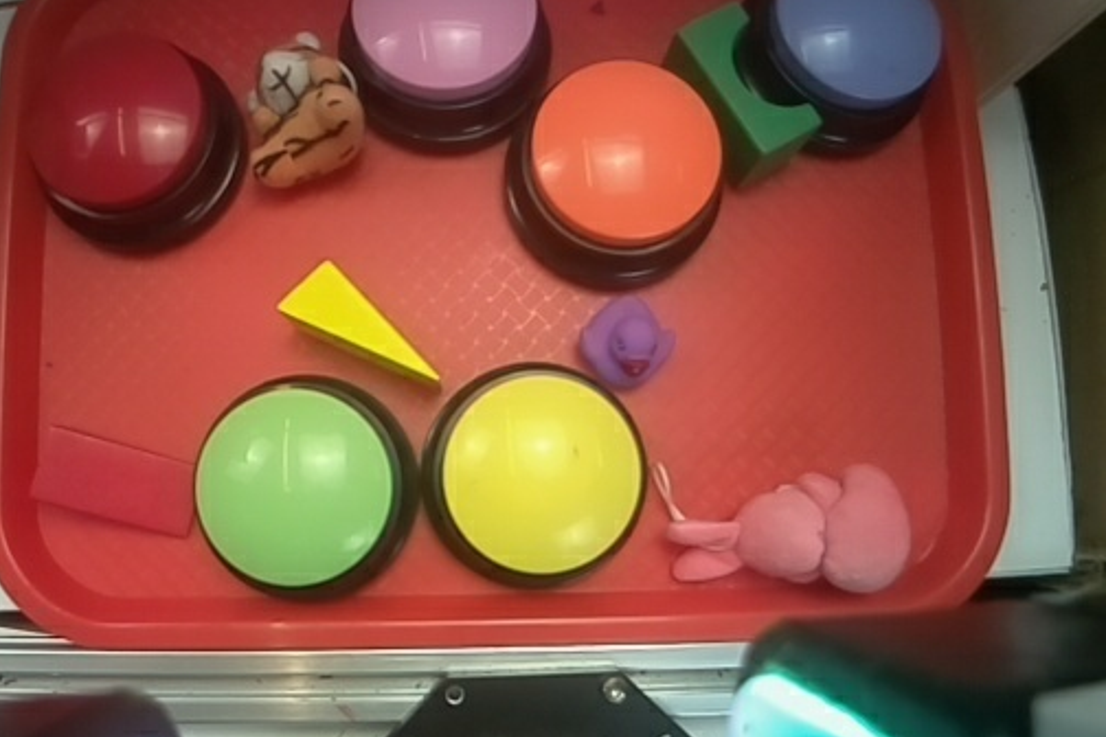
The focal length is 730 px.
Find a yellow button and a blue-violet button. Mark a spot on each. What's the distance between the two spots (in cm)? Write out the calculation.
Yellow button: pixel (536, 470), depth ≈ 25.4 cm
Blue-violet button: pixel (843, 25), depth ≈ 26.0 cm
Difference in the image plane ≈ 20.7 cm
Depth difference = 26.0 − 25.4 = 0.6 cm
Straight-line distance = √(difference in the image plane² + depth difference²) = √(20.7² + 0.6²) = 20.7 cm
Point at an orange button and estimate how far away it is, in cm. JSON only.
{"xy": [624, 139], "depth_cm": 26.2}
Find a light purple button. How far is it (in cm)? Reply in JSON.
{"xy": [446, 14], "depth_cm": 26.4}
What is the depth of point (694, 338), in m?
0.29
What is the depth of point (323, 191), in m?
0.29
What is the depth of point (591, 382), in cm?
26.8
